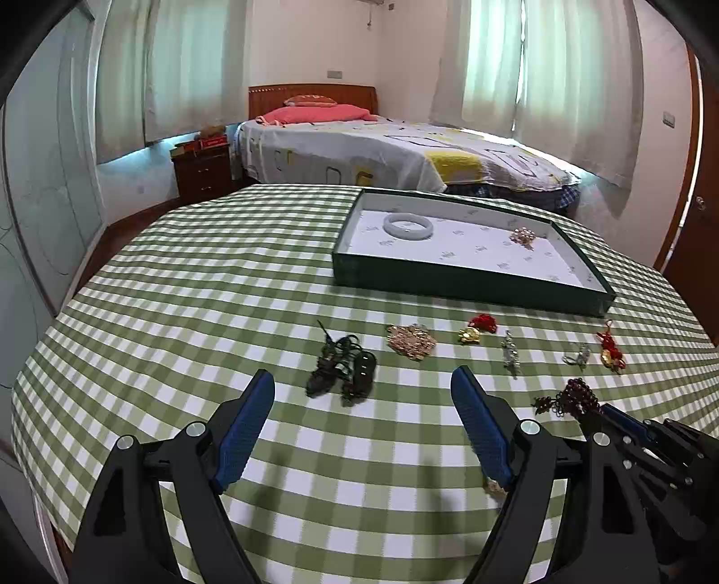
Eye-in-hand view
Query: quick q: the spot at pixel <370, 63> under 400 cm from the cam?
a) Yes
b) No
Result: a)
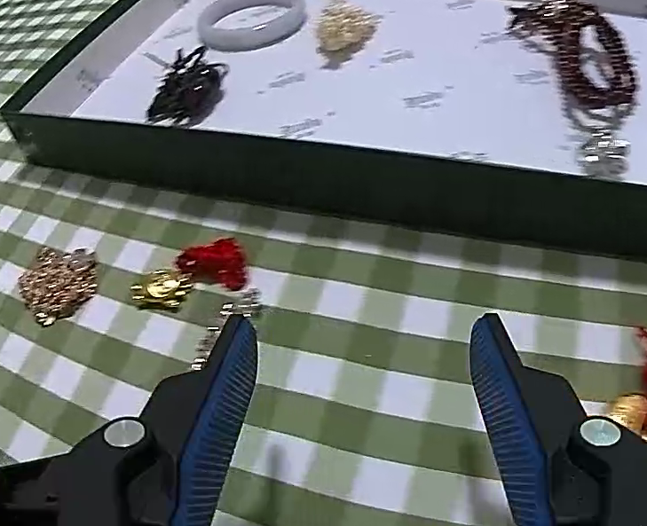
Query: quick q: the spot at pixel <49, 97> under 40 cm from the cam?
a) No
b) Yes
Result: b)
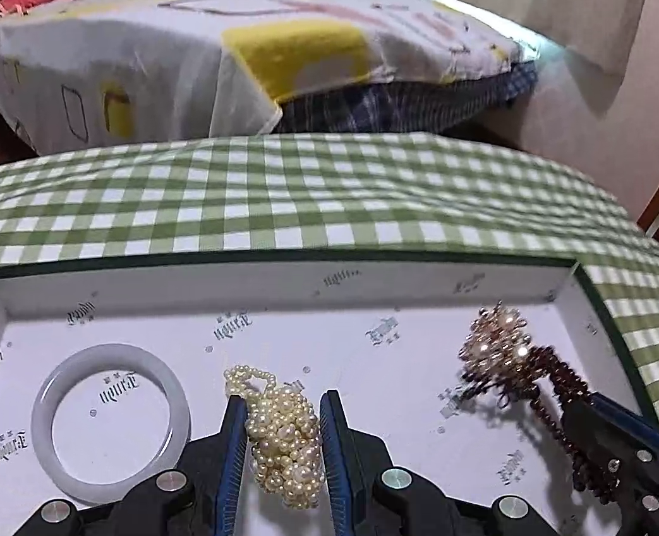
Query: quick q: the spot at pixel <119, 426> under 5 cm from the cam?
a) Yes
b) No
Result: b)
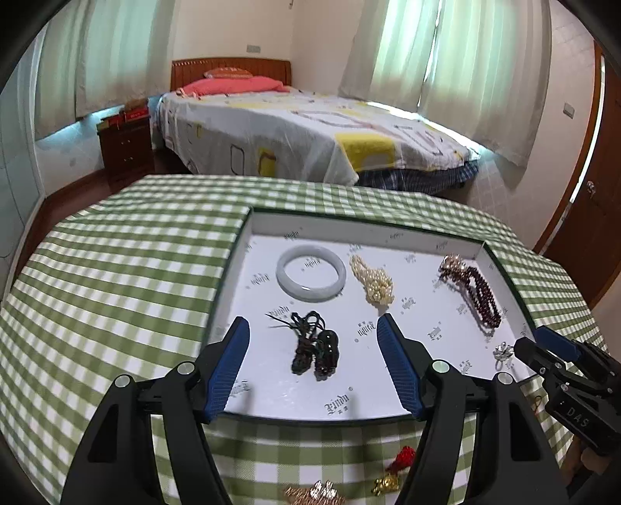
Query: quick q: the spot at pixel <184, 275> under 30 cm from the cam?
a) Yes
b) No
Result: a)
